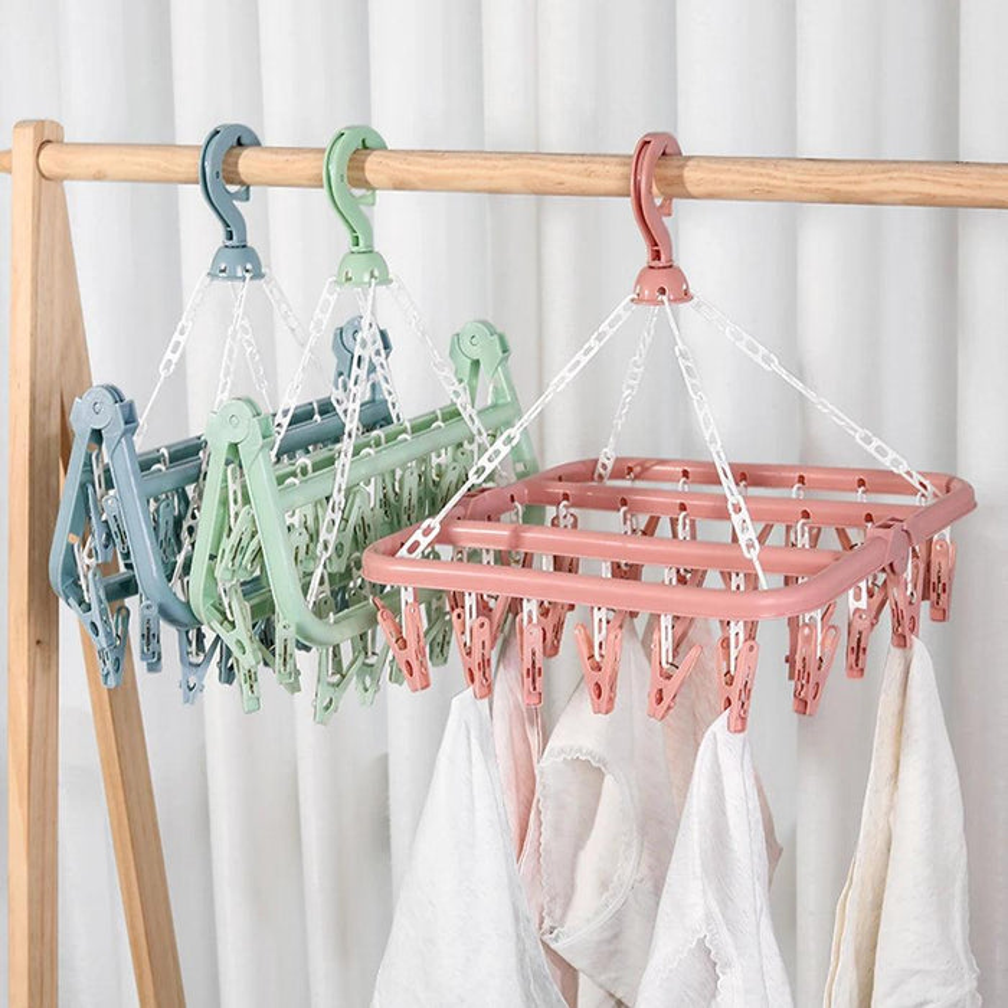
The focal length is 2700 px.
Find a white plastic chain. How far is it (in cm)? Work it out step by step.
Pixel: (346, 447)
Edge pixels: (311, 605), (372, 282)
Size in pixels = √((372 − 311)² + (605 − 282)²) = 329 px
Real size ≈ 23.8 cm
Depth = focal length × real size ÷ size in pixels = 2700 × 23.8 ÷ 329 = 195.3 cm
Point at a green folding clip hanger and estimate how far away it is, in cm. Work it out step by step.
Pixel: (314, 490)
Edge pixels: (190, 594), (507, 372)
Size in pixels = √((507 − 190)² + (594 − 372)²) = 387 px
Real size ≈ 27.6 cm
Depth = focal length × real size ÷ size in pixels = 2700 × 27.6 ÷ 387 = 192.6 cm
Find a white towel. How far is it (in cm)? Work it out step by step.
Pixel: (907, 860)
Edge pixels: (899, 1004), (916, 641)
Size in pixels = √((916 − 899)² + (1004 − 641)²) = 363 px
Real size ≈ 25.6 cm
Depth = focal length × real size ÷ size in pixels = 2700 × 25.6 ÷ 363 = 190.4 cm
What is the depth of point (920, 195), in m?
1.830
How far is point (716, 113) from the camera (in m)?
2.084
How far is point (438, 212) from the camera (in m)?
2.267
